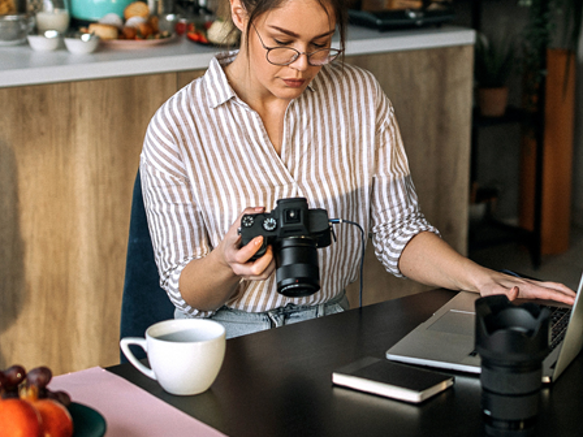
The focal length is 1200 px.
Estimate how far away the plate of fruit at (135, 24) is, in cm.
328.3
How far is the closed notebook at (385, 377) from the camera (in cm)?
150.8
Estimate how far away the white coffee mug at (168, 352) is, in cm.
145.9
